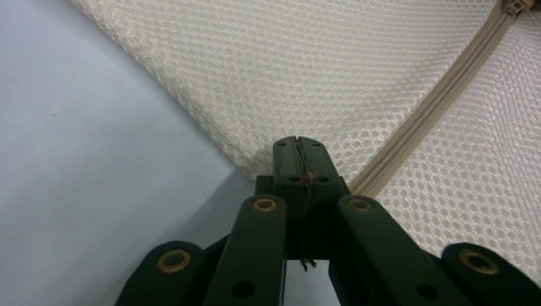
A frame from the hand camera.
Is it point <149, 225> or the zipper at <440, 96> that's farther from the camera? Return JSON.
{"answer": "zipper at <440, 96>"}
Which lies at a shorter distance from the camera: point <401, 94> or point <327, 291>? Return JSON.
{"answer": "point <327, 291>"}
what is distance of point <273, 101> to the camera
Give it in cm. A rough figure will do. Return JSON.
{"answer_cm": 12}
